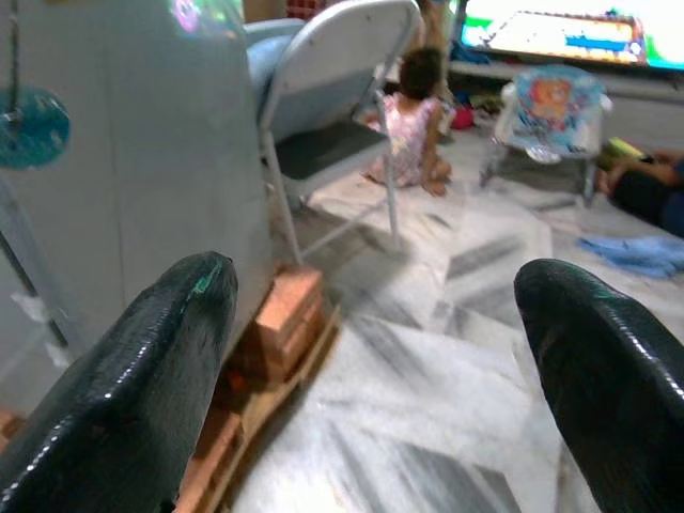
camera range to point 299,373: 36.3 inches
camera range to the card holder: Not in this picture
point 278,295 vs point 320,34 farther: Point 278,295
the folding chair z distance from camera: 33.9 inches
